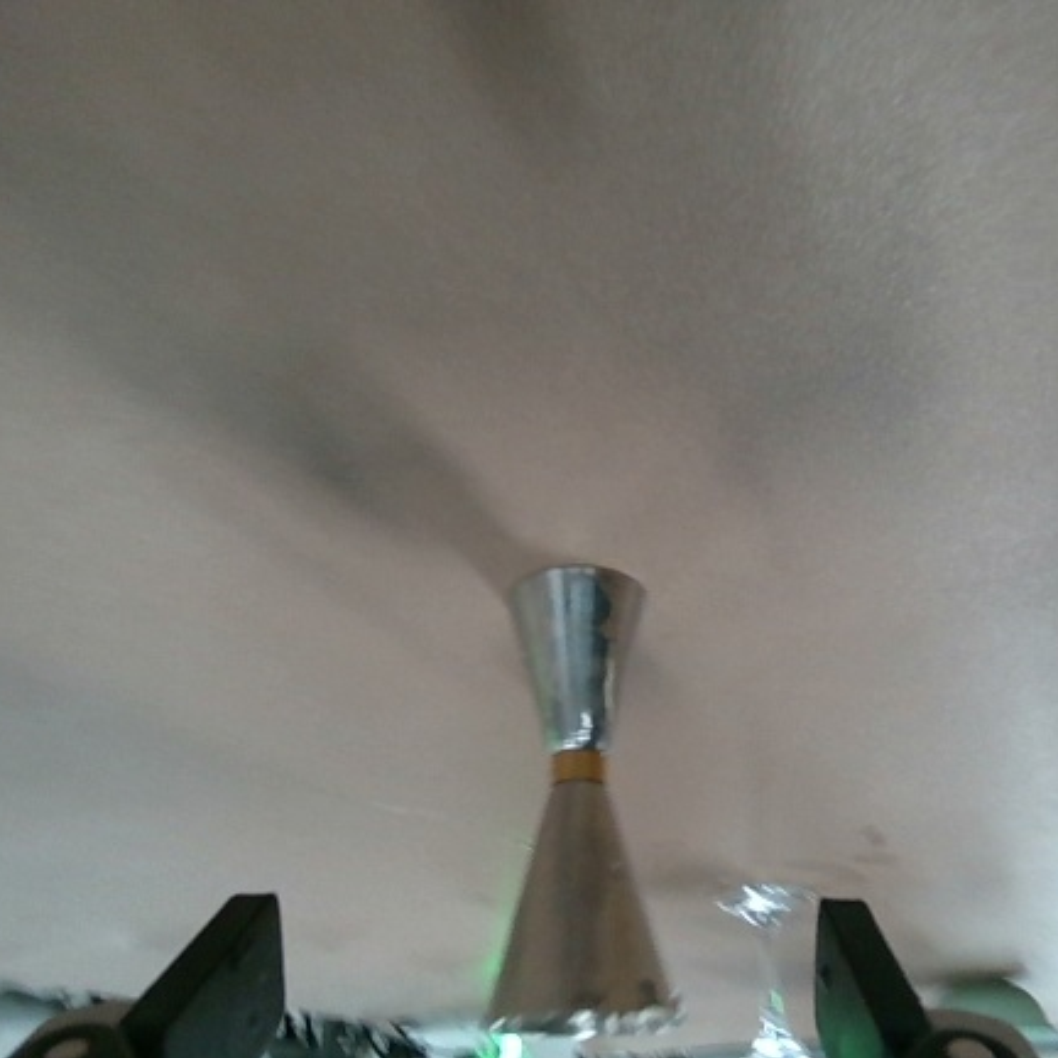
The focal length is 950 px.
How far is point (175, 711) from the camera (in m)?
0.34
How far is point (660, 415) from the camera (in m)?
0.21
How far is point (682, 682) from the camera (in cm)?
32.8
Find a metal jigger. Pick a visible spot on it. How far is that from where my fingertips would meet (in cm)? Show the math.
Where the fingertips would meet: at (548, 957), depth: about 16.4 cm
Metal jigger: at (581, 961), depth: about 21.9 cm
Ahead = object depth - fingertip depth = 21.9 - 16.4 = 5.5 cm
Right of the fingertips: about 0.4 cm
Down from the fingertips: about 2.2 cm
Straight-line distance = sqrt(ahead^2 + right^2 + down^2) = sqrt(5.5^2 + 0.4^2 + 2.2^2) = 5.9 cm
